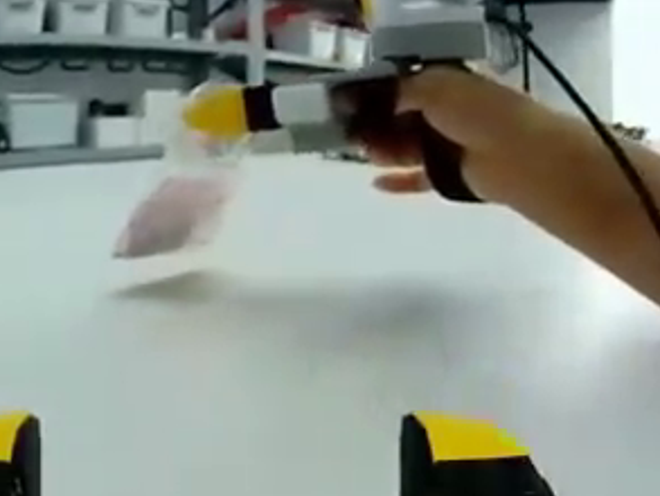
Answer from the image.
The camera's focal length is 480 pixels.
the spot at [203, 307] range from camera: 275 millimeters.
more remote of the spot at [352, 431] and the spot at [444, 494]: The spot at [352, 431].
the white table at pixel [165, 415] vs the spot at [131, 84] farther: The spot at [131, 84].
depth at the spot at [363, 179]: 913 millimeters.
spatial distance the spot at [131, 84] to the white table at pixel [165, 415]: 2939 millimeters.
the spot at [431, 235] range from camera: 490 millimeters.
